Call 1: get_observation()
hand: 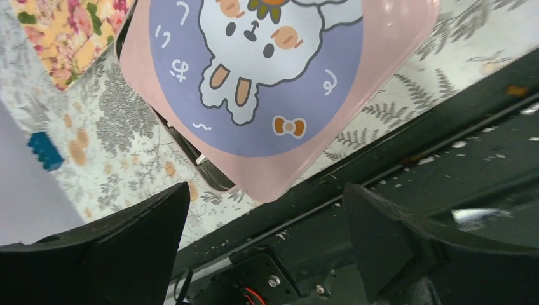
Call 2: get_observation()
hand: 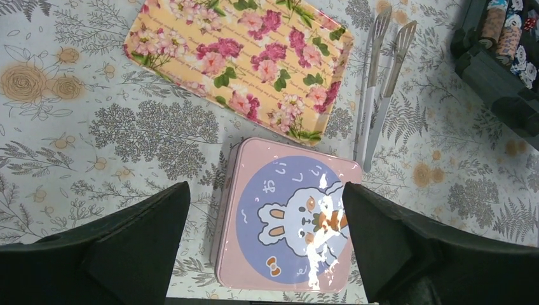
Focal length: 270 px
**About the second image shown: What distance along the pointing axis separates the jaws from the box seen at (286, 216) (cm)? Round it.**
About 8 cm

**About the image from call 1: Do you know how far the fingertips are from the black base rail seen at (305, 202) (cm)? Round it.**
About 15 cm

